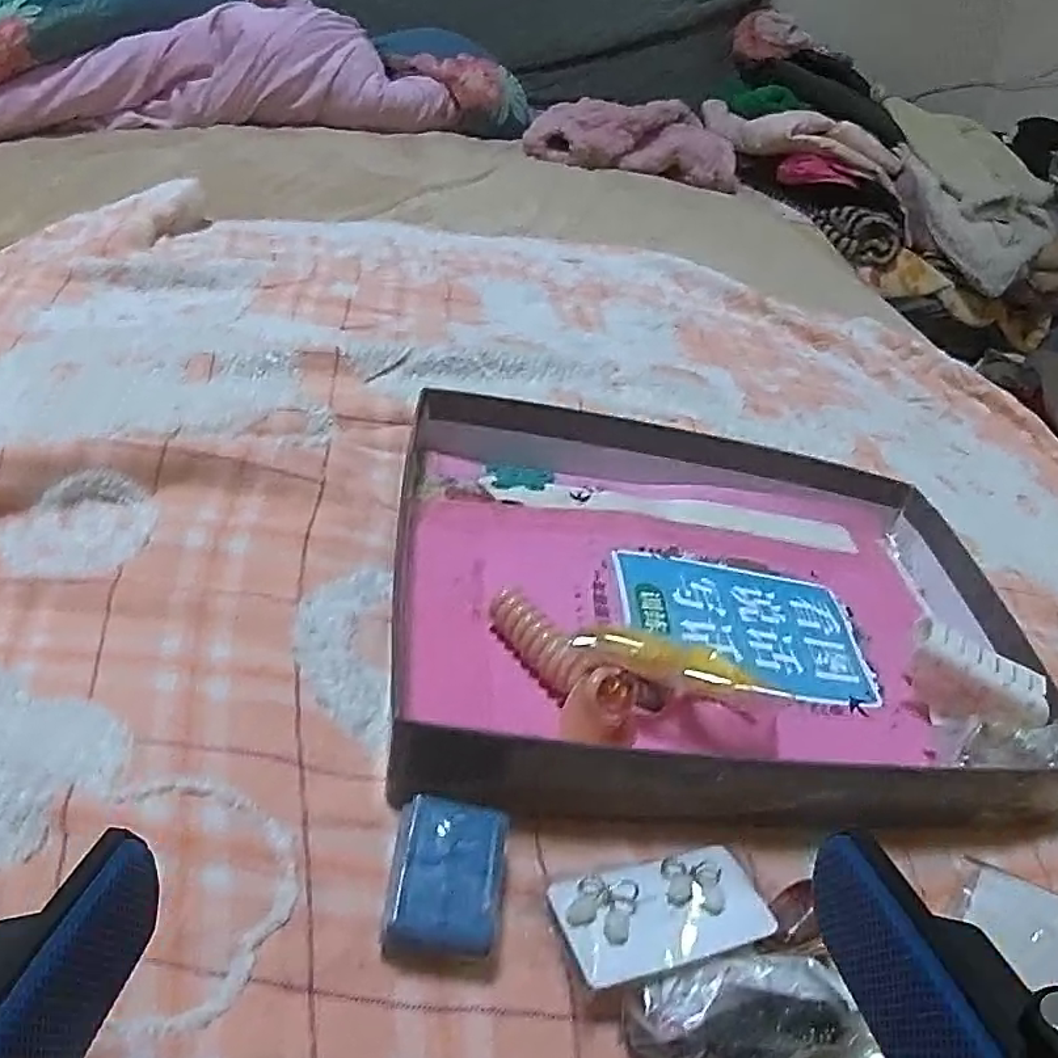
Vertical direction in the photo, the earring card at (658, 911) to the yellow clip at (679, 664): up.
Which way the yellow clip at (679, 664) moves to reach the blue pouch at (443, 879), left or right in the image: left.
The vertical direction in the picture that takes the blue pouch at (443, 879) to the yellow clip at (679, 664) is up.
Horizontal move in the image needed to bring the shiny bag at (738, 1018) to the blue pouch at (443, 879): left.
